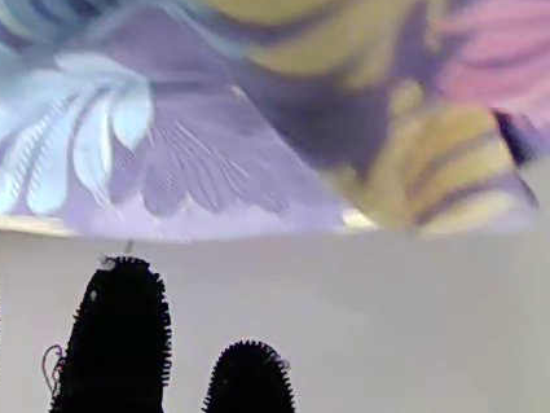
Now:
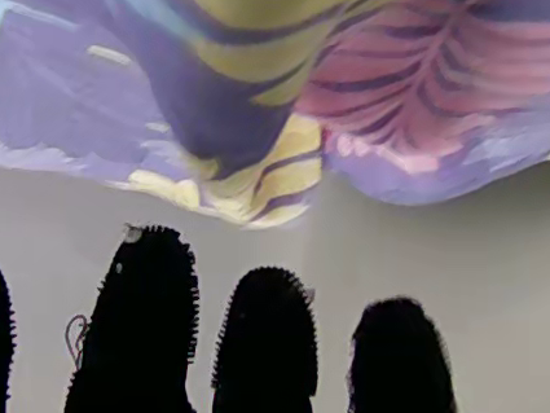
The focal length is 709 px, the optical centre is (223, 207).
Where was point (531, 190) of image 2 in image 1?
out of view
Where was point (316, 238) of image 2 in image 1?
out of view
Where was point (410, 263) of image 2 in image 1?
out of view
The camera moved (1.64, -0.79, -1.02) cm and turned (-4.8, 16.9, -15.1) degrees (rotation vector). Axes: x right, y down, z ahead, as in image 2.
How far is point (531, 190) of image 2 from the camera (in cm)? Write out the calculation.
In image 1: out of view, so can't triangulate
Depth ≈ 54.6 cm
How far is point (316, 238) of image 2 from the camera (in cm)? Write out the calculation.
In image 1: out of view, so can't triangulate
Depth ≈ 49.3 cm
